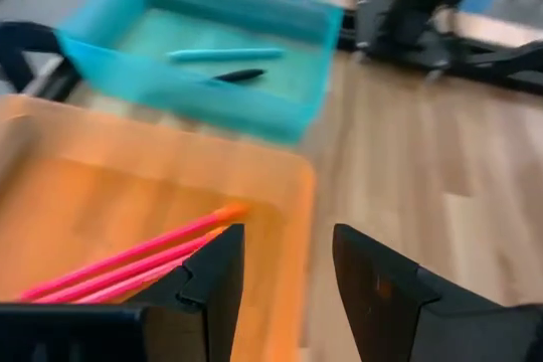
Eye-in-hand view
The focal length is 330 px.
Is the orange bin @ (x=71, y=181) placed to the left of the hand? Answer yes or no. Yes
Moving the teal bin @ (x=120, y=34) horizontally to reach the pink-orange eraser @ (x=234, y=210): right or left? right
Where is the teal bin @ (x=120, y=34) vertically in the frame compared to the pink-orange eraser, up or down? up
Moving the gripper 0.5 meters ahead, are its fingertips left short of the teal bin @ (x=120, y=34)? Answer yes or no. No
